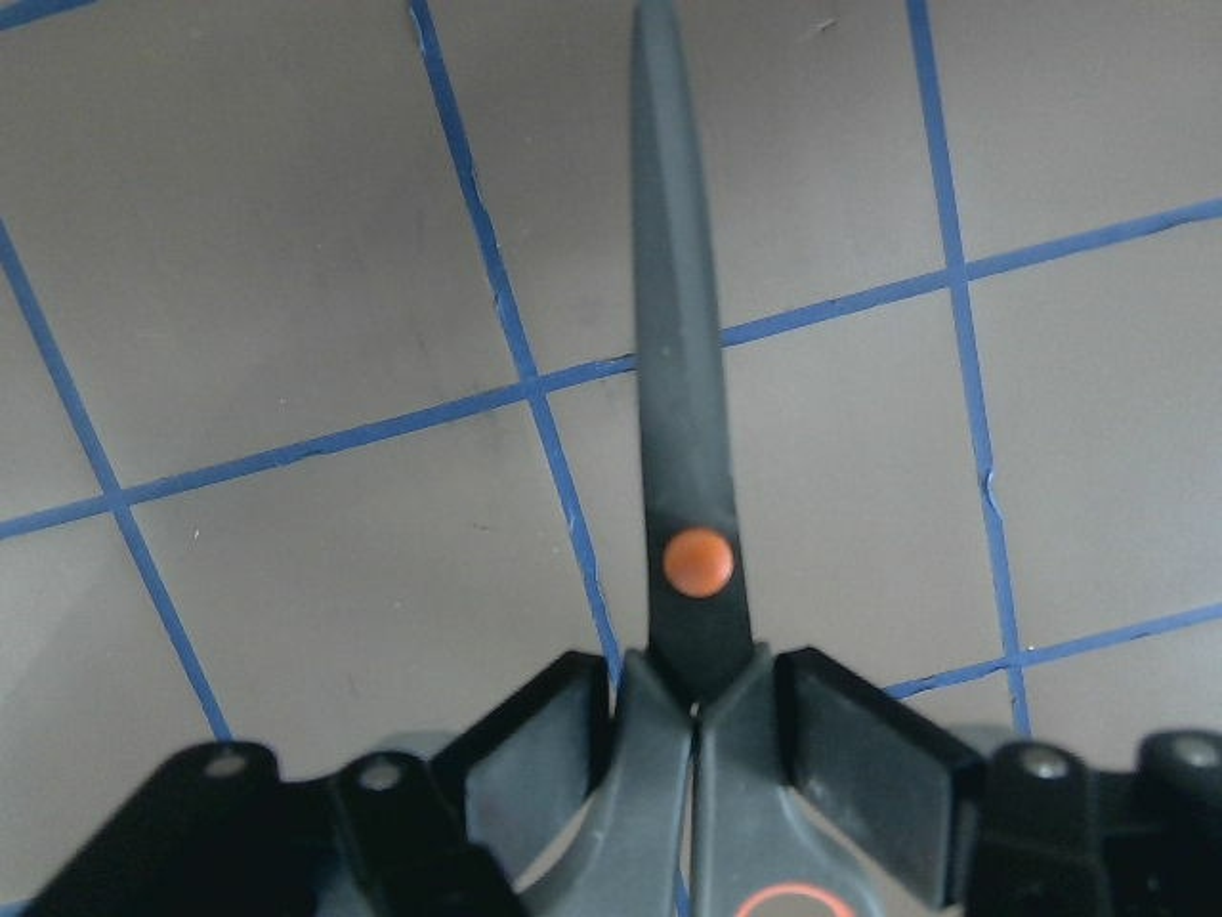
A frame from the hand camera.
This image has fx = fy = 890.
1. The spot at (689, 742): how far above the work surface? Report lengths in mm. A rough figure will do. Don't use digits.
three hundred sixty millimetres
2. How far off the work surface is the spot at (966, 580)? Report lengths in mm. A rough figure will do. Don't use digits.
zero millimetres
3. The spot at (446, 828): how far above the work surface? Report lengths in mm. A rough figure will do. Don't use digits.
three hundred ninety-seven millimetres
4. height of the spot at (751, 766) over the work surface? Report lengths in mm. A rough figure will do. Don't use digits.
three hundred sixty-two millimetres
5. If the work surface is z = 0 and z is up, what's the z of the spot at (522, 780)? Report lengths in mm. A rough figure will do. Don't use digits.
three hundred seventy-five millimetres
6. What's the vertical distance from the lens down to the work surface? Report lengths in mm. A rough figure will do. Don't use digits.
four hundred seventy-seven millimetres
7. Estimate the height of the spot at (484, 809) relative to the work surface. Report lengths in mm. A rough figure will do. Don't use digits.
three hundred eighty-two millimetres
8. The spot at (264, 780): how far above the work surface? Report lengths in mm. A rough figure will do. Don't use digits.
three hundred eighty-eight millimetres
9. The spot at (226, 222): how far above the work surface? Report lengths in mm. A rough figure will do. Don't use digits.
zero millimetres
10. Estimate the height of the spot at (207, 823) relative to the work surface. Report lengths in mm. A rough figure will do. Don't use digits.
three hundred ninety-six millimetres
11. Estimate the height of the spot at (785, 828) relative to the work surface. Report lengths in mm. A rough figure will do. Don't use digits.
three hundred sixty-six millimetres
